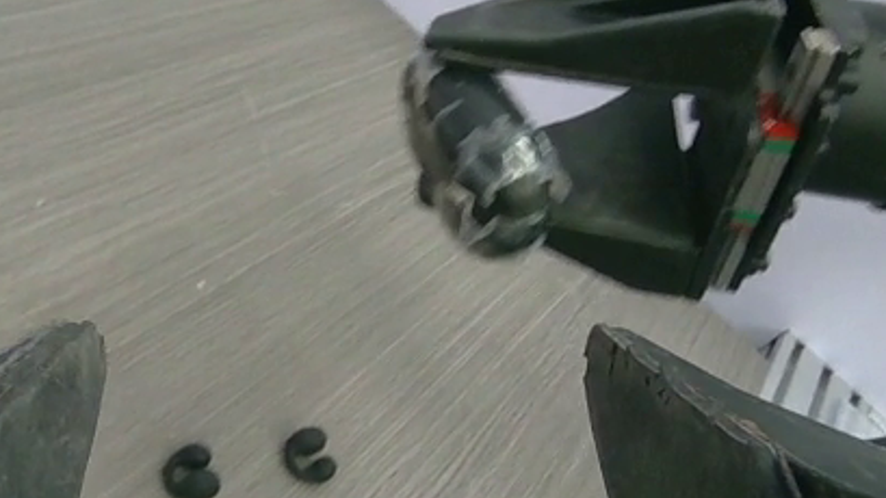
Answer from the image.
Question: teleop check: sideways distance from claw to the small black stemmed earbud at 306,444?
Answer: Left 0.9 inches.

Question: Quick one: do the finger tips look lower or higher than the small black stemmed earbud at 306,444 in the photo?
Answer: Higher.

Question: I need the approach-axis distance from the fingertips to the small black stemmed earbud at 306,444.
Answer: About 4.0 inches.

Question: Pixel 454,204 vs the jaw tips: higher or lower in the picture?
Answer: Higher.

